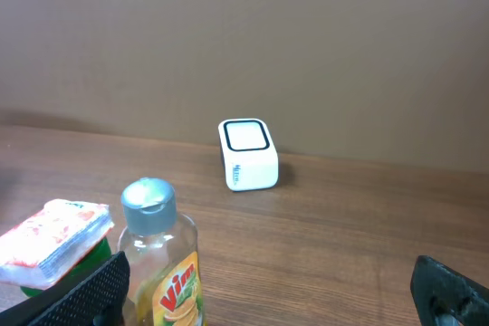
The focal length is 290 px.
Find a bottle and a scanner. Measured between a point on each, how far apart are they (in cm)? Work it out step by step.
Bottle: at (160, 258), depth ≈ 18.9 cm
Scanner: at (247, 155), depth ≈ 48.4 cm
Difference in the image plane ≈ 8.1 cm
Depth difference = 48.4 − 18.9 = 29.5 cm
Straight-line distance = √(difference in the image plane² + depth difference²) = √(8.1² + 29.5²) = 30.6 cm
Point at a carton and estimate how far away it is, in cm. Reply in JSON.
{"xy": [47, 237], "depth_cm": 21.3}
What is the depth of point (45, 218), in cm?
23.1
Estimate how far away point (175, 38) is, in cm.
58.0
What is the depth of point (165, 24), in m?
0.571
